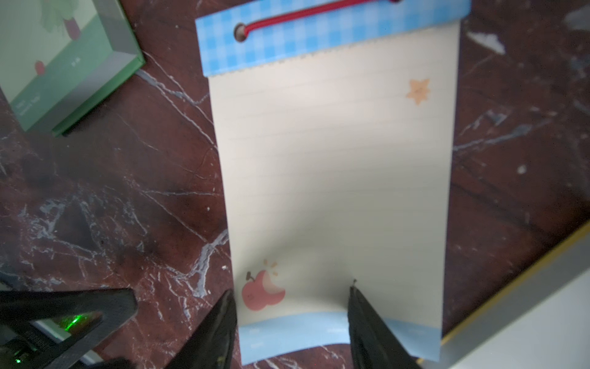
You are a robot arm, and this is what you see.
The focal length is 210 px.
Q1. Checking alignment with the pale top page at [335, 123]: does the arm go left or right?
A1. right

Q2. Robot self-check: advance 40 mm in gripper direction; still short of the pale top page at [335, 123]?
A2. no

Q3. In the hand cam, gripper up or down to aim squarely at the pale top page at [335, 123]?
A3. up

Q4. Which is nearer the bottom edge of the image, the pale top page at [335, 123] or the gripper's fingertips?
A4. the gripper's fingertips

